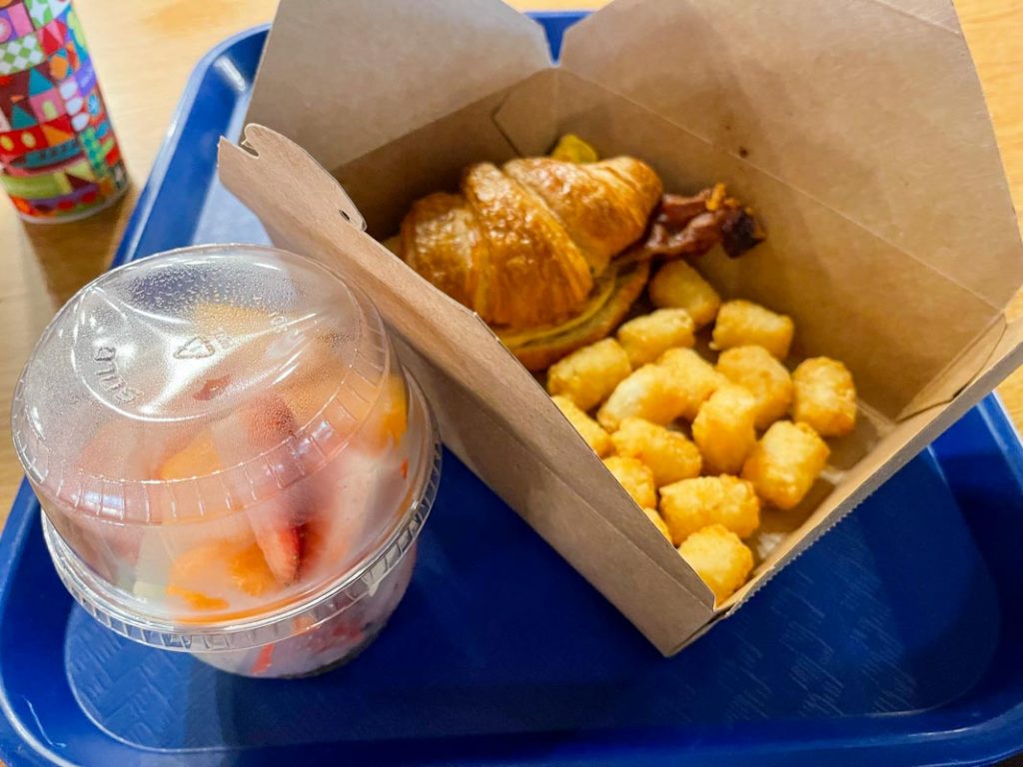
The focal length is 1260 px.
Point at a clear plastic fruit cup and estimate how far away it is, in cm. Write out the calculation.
Position in the image: (227, 457)
Opposite edges: (101, 276), (359, 647)
Span in pixels = √((359 - 101)² + (647 - 276)²) = 452 px
Actual span ≈ 11.5 cm
Distance from the camera = focal length × actual span / span in pixels = 1260 × 11.5 / 452 = 32.1 cm
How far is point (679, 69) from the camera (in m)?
0.45
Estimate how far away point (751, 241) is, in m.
0.46
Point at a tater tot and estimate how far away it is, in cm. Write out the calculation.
Position in the image: (710, 506)
Opposite edges: (659, 507), (759, 504)
Span in pixels = √((759 - 659)² + (507 - 504)²) = 100 px
Actual span ≈ 3.1 cm
Distance from the camera = focal length × actual span / span in pixels = 1260 × 3.1 / 100 = 39.1 cm
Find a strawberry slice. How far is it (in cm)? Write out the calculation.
Position in the image: (276, 510)
Opposite edges: (266, 395), (285, 584)
Span in pixels = √((285 - 266)² + (584 - 395)²) = 190 px
Actual span ≈ 4.7 cm
Distance from the camera = focal length × actual span / span in pixels = 1260 × 4.7 / 190 = 31.2 cm
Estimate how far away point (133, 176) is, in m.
0.51
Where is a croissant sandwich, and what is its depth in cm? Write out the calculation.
Position in the image: (558, 246)
Opposite edges: (409, 264), (752, 221)
Span in pixels = √((752 - 409)² + (264 - 221)²) = 346 px
Actual span ≈ 12.3 cm
Distance from the camera = focal length × actual span / span in pixels = 1260 × 12.3 / 346 = 44.8 cm
